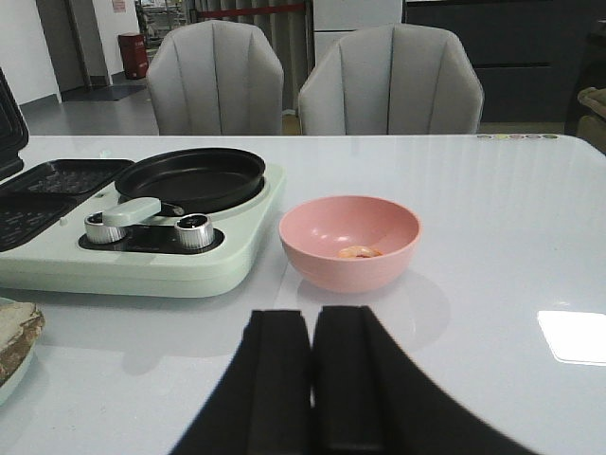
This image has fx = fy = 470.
Could you estimate how far the pink bowl located at (350, 242) is from the camera? No need to be exact.
Somewhere near 49 centimeters.

The point at (226, 413) is how far from the camera? No need to be exact.
Its depth is about 7 centimeters.

Check: the point at (108, 211) nearer than 60 centimeters to camera? True or false?
True.

What's the range from the camera to the point at (222, 319)? No need to be exact.
41 centimeters.

Range to the point at (451, 410)? No need to be exact.
7 centimeters or so.

Of the point at (459, 46) and the point at (181, 176), is the latter farther from the camera? True or false?
False.

I want to know how far the point at (179, 271) is from the camera. No need to be exact.
Roughly 38 centimeters from the viewpoint.

Straight-line distance, the point at (226, 413) to the pink bowl located at (350, 242)? No need to be exact.
It comes to 42 centimeters.

